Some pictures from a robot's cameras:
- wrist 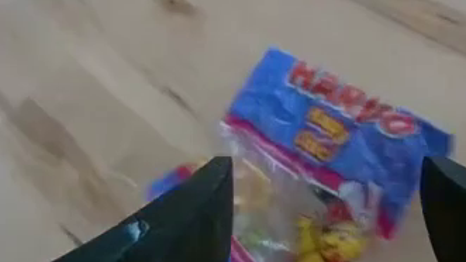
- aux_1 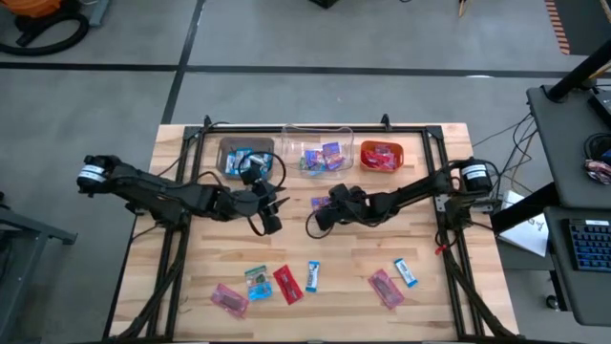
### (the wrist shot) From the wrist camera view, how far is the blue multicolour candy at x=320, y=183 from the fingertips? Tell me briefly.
The fingertips are 21 mm from the blue multicolour candy at x=320, y=183.

